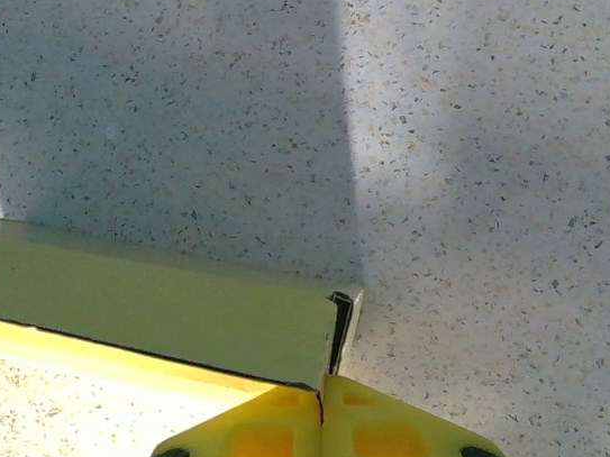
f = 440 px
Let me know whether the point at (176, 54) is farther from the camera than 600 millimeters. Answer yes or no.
No
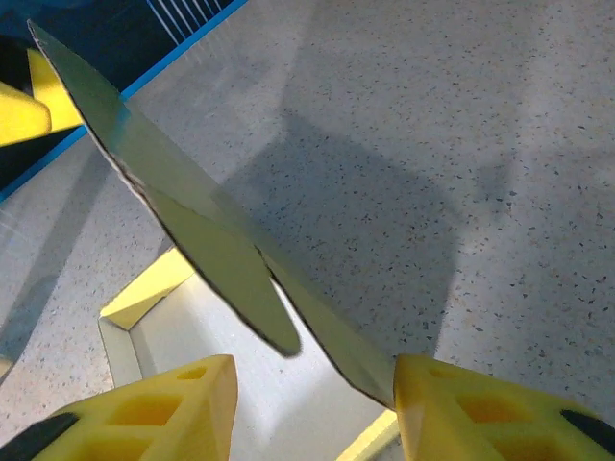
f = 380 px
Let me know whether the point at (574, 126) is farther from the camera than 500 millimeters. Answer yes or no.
No
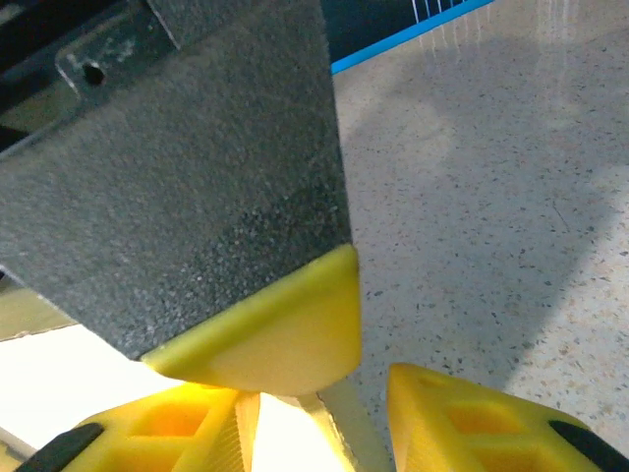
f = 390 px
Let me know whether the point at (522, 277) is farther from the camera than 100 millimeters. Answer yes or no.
Yes
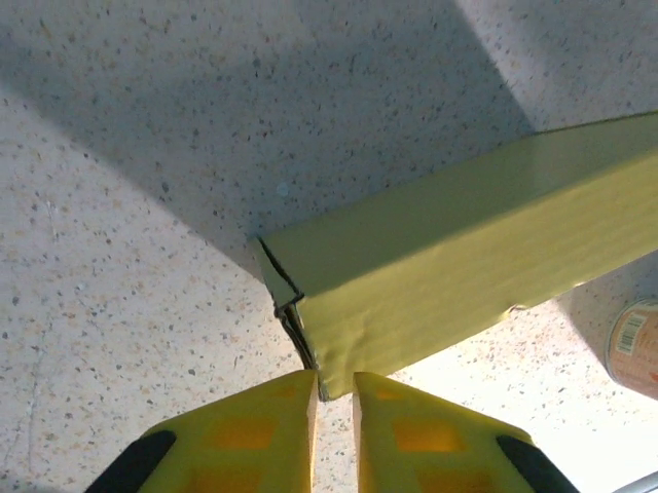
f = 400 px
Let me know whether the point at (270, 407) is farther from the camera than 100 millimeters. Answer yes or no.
No
